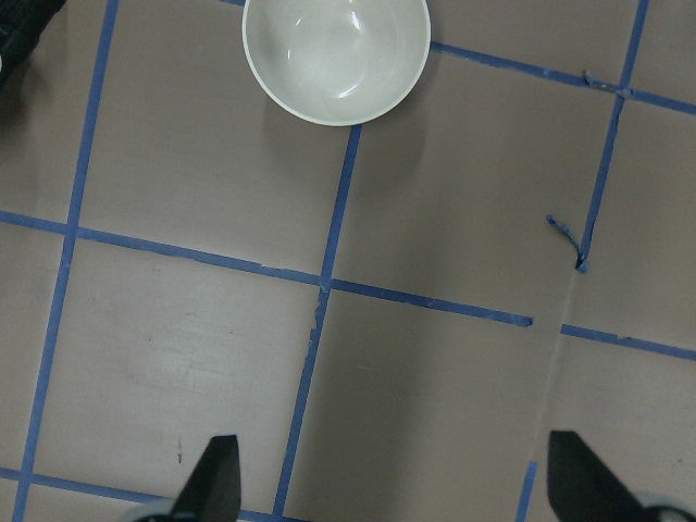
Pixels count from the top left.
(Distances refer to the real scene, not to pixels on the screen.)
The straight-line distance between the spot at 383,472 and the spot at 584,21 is 484 mm.
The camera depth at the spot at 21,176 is 461 mm.
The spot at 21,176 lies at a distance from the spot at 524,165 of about 473 mm.
